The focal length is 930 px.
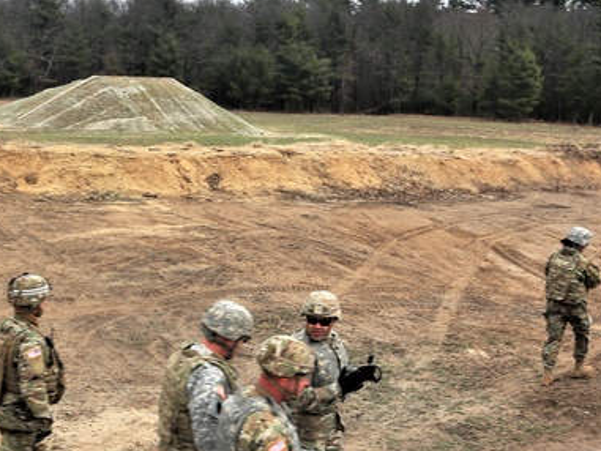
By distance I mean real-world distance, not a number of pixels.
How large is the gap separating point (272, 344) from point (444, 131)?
129 ft

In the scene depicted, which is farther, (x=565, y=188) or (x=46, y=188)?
(x=565, y=188)

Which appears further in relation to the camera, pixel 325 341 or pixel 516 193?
pixel 516 193

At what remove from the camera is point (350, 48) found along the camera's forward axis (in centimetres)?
6834

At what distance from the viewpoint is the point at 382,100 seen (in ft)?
219

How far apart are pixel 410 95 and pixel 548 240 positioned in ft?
145

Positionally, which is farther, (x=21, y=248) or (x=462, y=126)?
(x=462, y=126)

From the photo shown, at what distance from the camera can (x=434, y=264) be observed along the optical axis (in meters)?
19.1

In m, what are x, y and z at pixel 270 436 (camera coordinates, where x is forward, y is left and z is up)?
(5.25, 0.17, -1.20)

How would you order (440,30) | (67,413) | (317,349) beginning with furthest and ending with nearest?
(440,30), (67,413), (317,349)

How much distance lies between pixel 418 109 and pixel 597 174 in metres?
34.4

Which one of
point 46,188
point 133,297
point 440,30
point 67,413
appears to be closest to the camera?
point 67,413

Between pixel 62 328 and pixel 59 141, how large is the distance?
45.7 ft

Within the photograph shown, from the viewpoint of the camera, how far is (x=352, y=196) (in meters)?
24.6

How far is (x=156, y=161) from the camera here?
23303 millimetres

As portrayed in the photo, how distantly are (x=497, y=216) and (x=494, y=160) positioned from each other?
5686mm

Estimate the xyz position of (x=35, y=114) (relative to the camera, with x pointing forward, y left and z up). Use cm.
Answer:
(3370, 961, 401)

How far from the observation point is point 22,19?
233 ft

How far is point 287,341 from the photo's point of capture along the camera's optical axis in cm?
567

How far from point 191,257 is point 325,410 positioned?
34.7 ft

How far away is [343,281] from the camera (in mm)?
17339

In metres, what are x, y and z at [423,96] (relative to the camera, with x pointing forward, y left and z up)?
(65.43, -8.11, 8.47)

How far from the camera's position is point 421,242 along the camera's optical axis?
67.6ft
